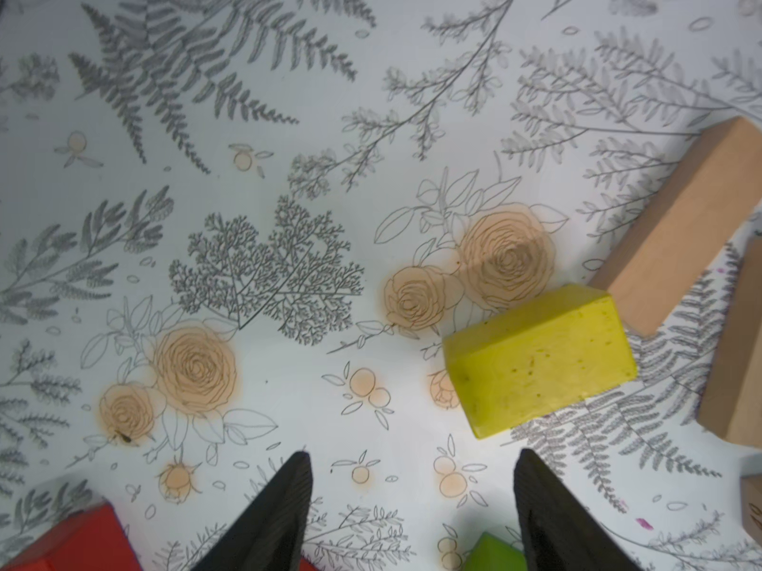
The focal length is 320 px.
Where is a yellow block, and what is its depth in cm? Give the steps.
Pixel: (537, 358)
Edges: (455, 389), (621, 323)
Span in the image = √((621 - 455)² + (389 - 323)²) = 179 px
Actual span ≈ 5.9 cm
Distance from the camera = focal length × actual span / span in the image = 320 × 5.9 / 179 = 10.5 cm
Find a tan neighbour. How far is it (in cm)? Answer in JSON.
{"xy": [688, 221], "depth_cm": 11.6}
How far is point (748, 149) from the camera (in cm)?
11.2
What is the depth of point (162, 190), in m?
0.138
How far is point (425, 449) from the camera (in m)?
0.147
